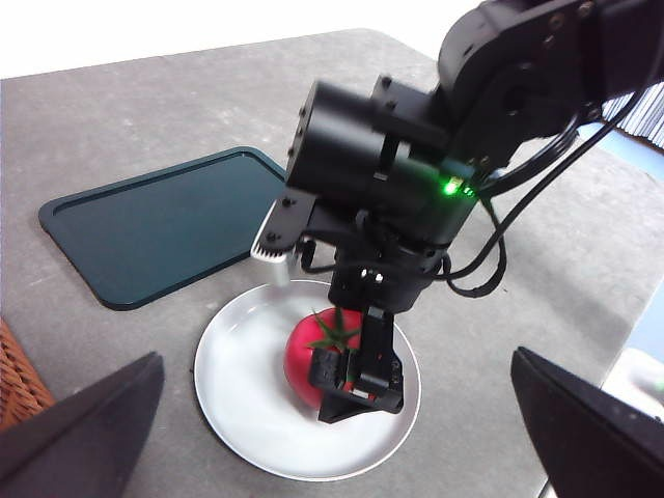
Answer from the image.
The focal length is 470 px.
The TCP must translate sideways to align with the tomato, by 6mm to the left.
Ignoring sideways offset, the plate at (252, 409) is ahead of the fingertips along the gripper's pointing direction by 196mm.
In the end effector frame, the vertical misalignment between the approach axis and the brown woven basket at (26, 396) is 108mm down.
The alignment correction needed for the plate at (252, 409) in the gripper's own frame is 69mm to the left and 174mm down.
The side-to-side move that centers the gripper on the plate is 69mm to the left.
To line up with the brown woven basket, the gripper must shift left.
